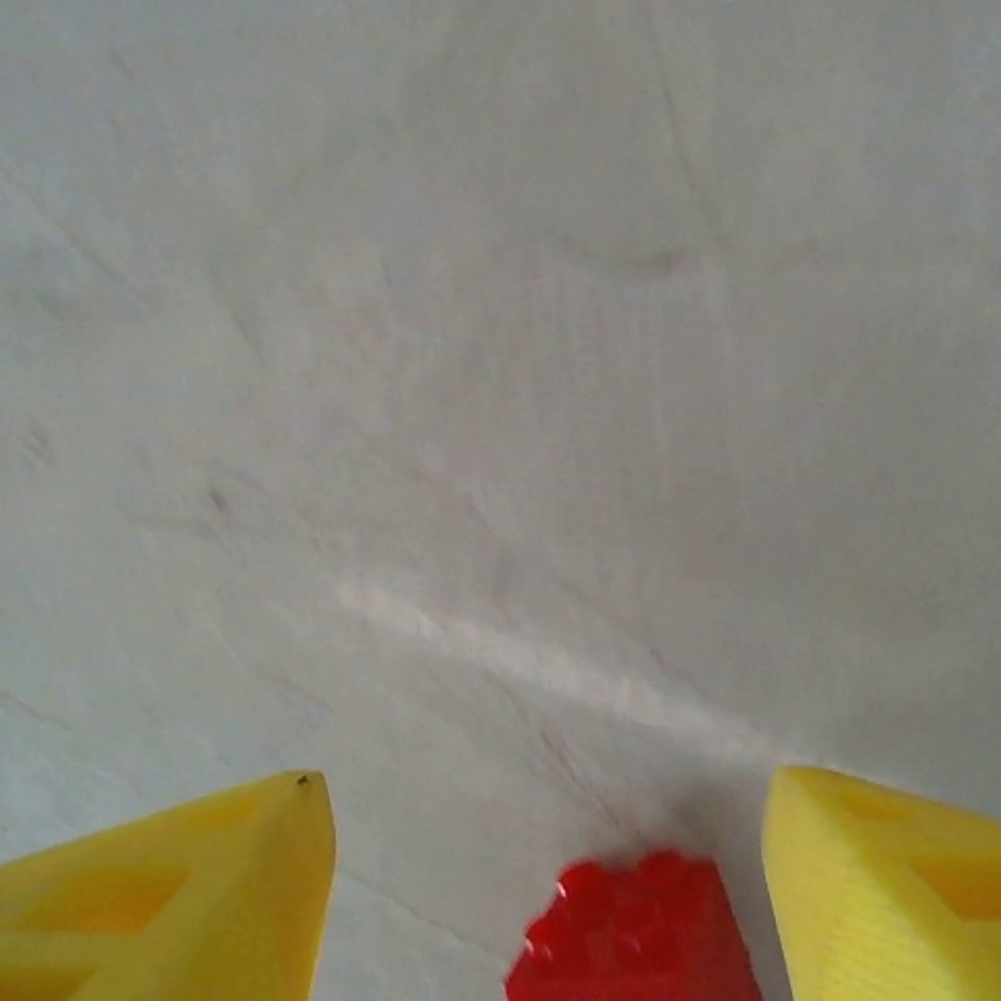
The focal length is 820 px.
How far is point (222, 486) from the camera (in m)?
0.180
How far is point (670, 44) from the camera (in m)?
0.132
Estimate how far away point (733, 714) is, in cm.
14.4
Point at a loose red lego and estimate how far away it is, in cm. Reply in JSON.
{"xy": [630, 949], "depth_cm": 13.2}
